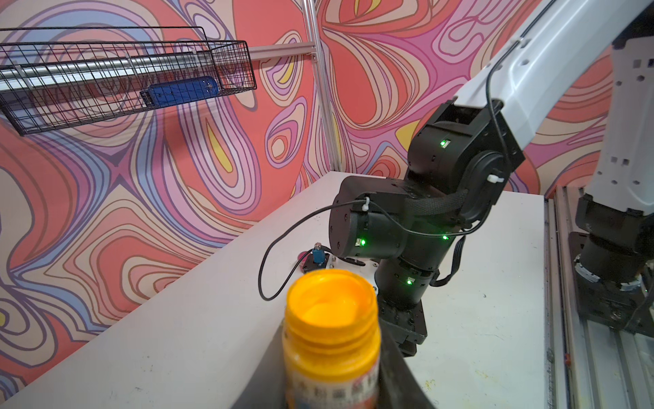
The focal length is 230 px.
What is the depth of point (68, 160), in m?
0.433
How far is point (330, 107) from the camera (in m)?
0.936
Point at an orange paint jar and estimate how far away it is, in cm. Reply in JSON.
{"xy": [332, 338], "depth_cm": 6.3}
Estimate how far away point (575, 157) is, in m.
0.559
